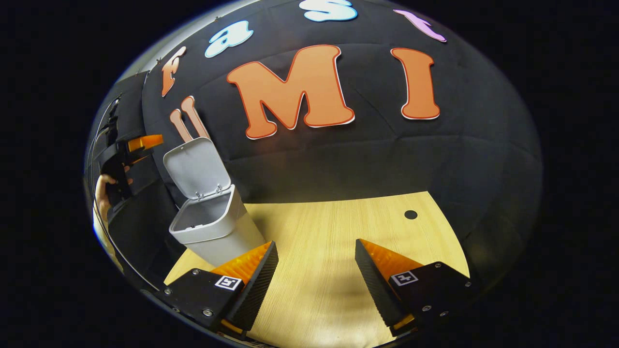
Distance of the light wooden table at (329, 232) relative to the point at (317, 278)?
22.8 cm
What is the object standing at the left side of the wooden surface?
It is a small light grey bin with its hinged lid open.
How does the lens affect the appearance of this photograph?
The image has strong fisheye distortion, with a curved view surrounded by black at the edges.
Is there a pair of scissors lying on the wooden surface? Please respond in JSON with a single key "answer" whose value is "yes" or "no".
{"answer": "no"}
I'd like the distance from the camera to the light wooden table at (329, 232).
59.6 cm
